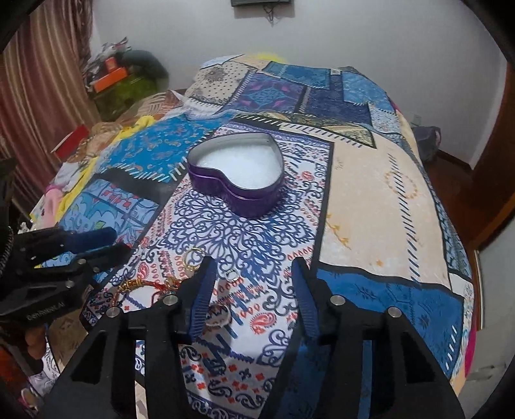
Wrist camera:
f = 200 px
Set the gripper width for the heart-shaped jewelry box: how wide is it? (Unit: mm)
It's about 90 millimeters across.
